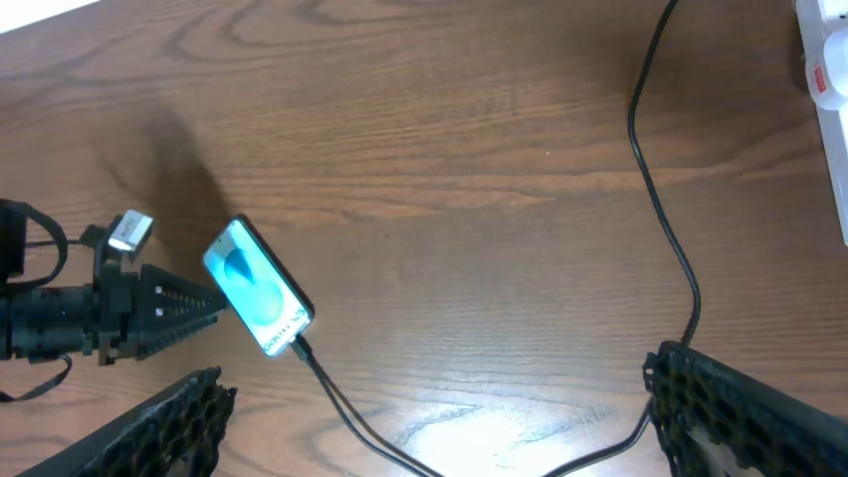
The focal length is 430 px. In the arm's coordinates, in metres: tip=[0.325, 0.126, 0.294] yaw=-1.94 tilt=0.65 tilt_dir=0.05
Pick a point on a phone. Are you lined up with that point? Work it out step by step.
Phone: pixel (272, 305)
Spot straight below the gripper: (522, 327)
Error right in the picture: about -0.254 m
Error up in the picture: about 0.017 m
Picture right, in the arm's axes = (cos(yaw), sin(yaw)) = (cos(-1.94), sin(-1.94)) = (-0.361, -0.933)
Picture up, in the arm's axes = (-sin(yaw), cos(yaw)) = (0.933, -0.361)
Move = error right * picture right + error up * picture up = -0.254 * (-0.361, -0.933) + 0.017 * (0.933, -0.361) = (0.108, 0.231) m
Target = tip + move = (0.325, 0.126) + (0.108, 0.231) = (0.433, 0.357) m
Distance to move = sqrt(0.108^2 + 0.231^2) = 0.255 m
Lined up (within 0.02 m)? 0.255 >= 0.02, so no
